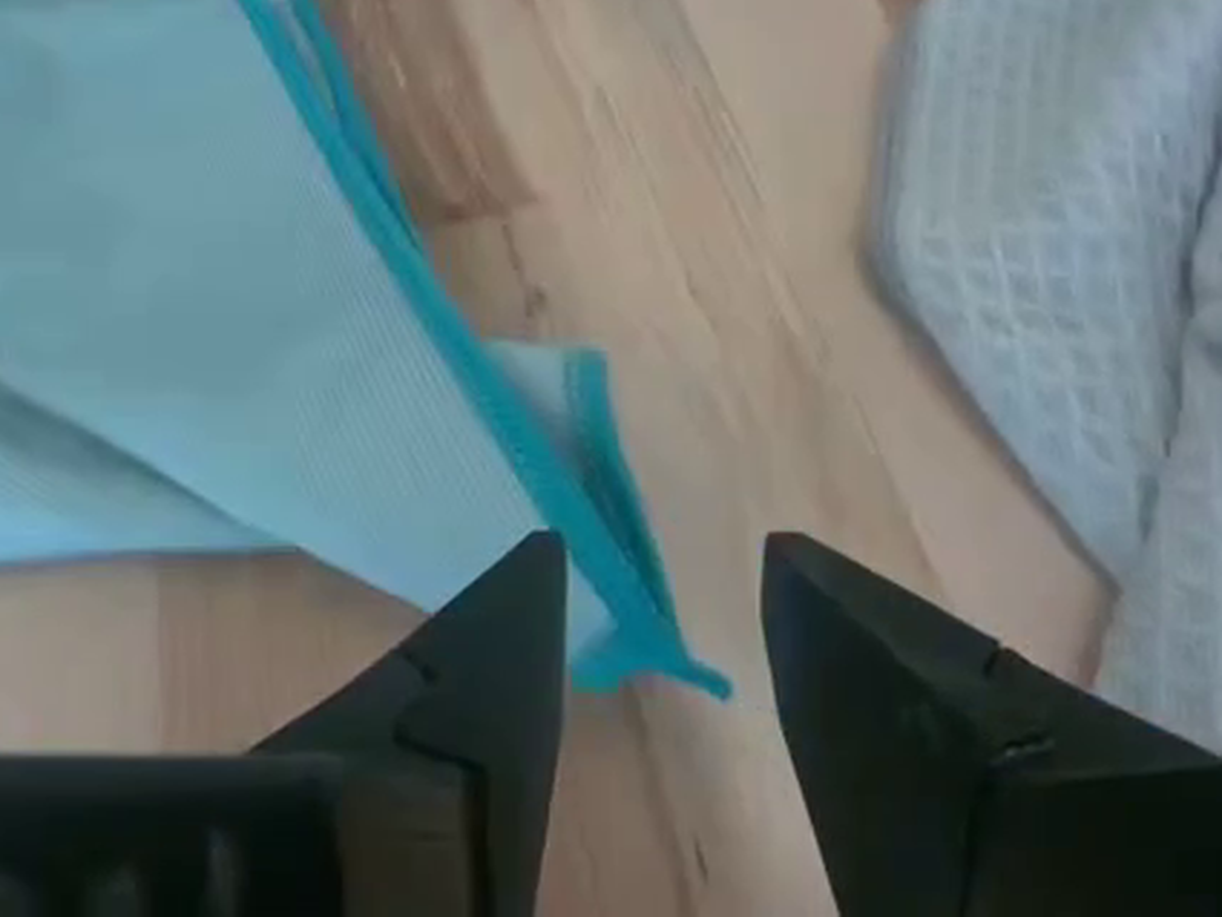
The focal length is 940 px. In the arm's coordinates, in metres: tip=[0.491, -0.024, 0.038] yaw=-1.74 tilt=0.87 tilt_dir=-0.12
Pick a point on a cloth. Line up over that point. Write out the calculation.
Cloth: at (1183, 225)
Spot straight below the gripper: (662, 612)
Gap right in the picture ≈ 0.099 m
Gap up in the picture ≈ 0.075 m
Picture right, in the arm's axes = (cos(yaw), sin(yaw)) = (cos(-1.74), sin(-1.74)) = (-0.168, -0.986)
Picture up, in the arm's axes = (-sin(yaw), cos(yaw)) = (0.986, -0.168)
Move = gap right × picture right + gap up × picture up = 0.099 × (-0.168, -0.986) + 0.075 × (0.986, -0.168) = (0.057, -0.110) m
New position = tip + move = (0.491, -0.024) + (0.057, -0.110) = (0.548, -0.134) m
Length of the move = √(0.057² + (-0.110)²) = 0.124 m
Lined up before moving (within 0.02 m)? 0.124 ≥ 0.02, so no
